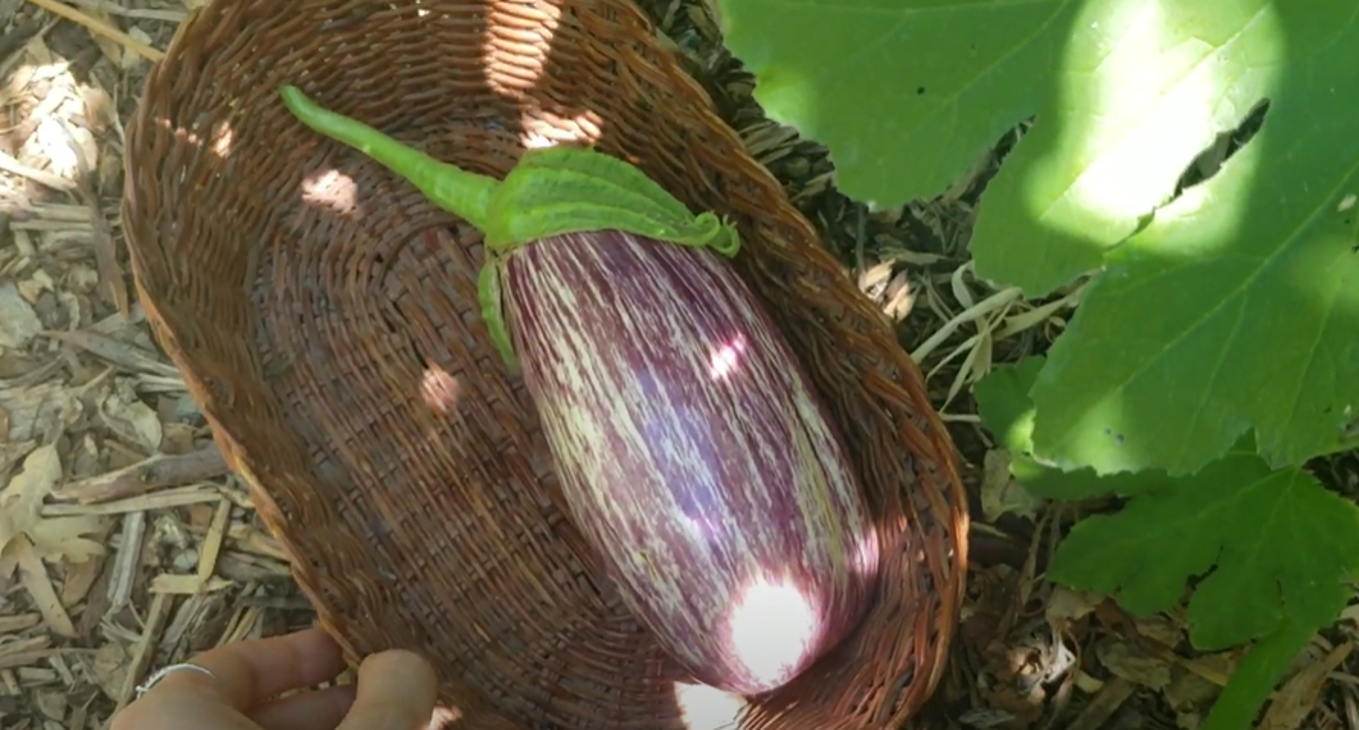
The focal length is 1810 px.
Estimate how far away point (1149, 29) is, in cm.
36.3
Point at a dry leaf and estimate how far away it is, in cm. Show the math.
Pixel: (41, 587)
Endpoints: (16, 540), (67, 637)
Span in pixels = sqrt((67 - 16)^2 + (637 - 540)^2) = 110 px
True span ≈ 3.6 cm
Depth = focal length * true span / span in pixels = 1810 * 3.6 / 110 = 59.2 cm
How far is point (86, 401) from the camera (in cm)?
60.1
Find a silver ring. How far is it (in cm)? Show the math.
Pixel: (167, 674)
Endpoints: (138, 686), (206, 669)
Span in pixels = sqrt((206 - 138)^2 + (686 - 669)^2) = 70 px
True span ≈ 1.9 cm
Depth = focal length * true span / span in pixels = 1810 * 1.9 / 70 = 49.1 cm
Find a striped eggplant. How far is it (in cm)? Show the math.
Pixel: (664, 407)
Endpoints: (289, 87), (824, 649)
Span in pixels = sqrt((824 - 289)^2 + (649 - 87)^2) = 776 px
True span ≈ 21.3 cm
Depth = focal length * true span / span in pixels = 1810 * 21.3 / 776 = 49.7 cm
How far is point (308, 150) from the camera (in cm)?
57.1
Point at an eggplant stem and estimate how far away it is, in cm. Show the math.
Pixel: (401, 160)
Endpoints: (281, 93), (488, 208)
Span in pixels = sqrt((488 - 281)^2 + (208 - 93)^2) = 237 px
True span ≈ 7.1 cm
Depth = focal length * true span / span in pixels = 1810 * 7.1 / 237 = 54.2 cm
